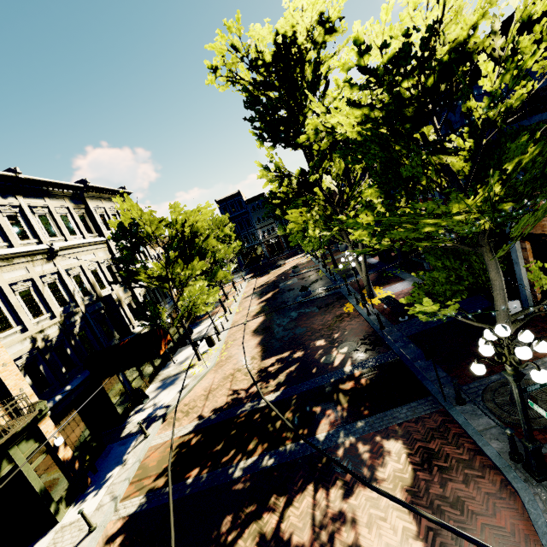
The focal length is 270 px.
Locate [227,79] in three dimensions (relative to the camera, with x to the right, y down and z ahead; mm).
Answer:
(-2616, -11125, 15648)

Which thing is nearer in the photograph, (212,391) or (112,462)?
(112,462)

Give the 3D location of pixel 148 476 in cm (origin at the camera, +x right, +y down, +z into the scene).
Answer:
(-492, 797, 1074)

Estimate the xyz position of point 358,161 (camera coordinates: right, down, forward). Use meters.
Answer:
(1.72, -2.27, 5.52)

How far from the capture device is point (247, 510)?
25.8ft

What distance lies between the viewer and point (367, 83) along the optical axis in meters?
5.69

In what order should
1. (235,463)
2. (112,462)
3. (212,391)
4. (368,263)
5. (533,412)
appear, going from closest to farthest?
(533,412) → (235,463) → (112,462) → (212,391) → (368,263)

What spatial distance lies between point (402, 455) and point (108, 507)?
410 inches

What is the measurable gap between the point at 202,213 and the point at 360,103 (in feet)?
43.8

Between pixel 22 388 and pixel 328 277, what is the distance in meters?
21.9

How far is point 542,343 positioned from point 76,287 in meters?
19.7

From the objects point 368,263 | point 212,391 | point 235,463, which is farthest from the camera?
point 368,263

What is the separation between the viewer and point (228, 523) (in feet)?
25.4

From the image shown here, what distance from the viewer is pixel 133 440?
13203mm

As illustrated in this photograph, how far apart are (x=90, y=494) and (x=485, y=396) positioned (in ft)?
48.6

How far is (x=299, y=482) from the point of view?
8062 millimetres

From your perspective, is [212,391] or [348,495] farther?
[212,391]

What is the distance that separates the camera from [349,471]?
8.01ft

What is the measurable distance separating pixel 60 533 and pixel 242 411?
7.26 m

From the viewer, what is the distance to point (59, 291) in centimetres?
1463

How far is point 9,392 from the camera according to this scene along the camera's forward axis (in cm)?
1003

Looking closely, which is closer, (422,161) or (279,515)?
(422,161)

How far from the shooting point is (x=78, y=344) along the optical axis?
14.3m
